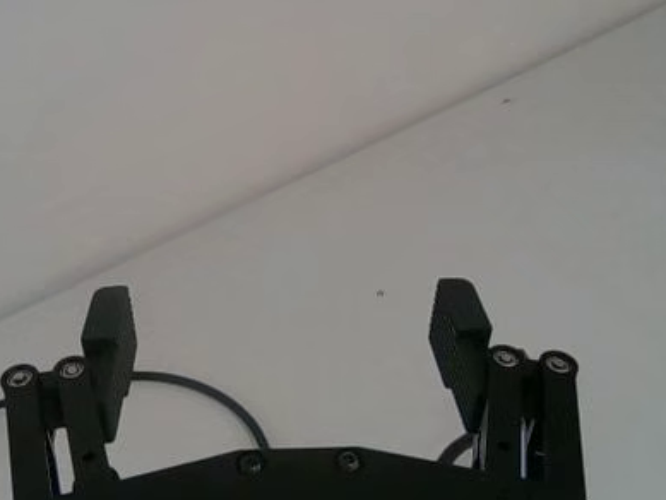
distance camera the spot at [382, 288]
517 mm
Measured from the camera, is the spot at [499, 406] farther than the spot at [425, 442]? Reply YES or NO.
NO
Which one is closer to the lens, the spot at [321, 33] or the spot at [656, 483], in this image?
the spot at [656, 483]
